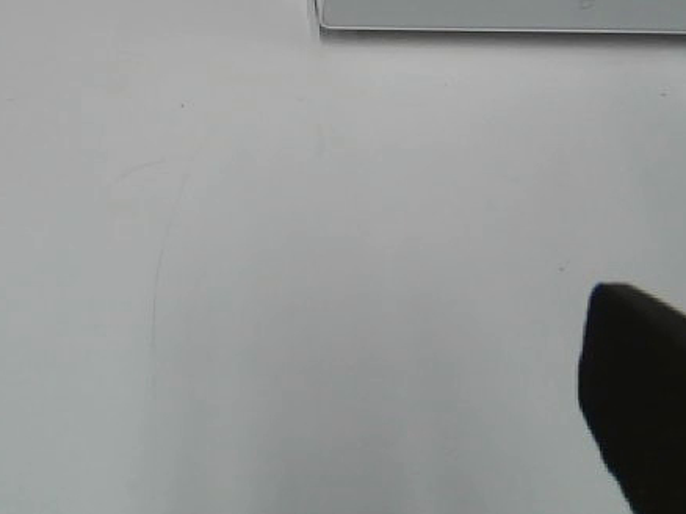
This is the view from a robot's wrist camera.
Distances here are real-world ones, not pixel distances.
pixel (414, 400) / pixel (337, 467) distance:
2.0 in
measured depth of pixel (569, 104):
19.8 in
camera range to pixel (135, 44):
19.9 in
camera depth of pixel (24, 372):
14.5 in
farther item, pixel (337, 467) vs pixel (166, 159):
pixel (166, 159)
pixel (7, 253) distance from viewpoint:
15.9 in
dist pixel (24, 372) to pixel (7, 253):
2.9 in
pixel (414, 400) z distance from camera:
15.0 in
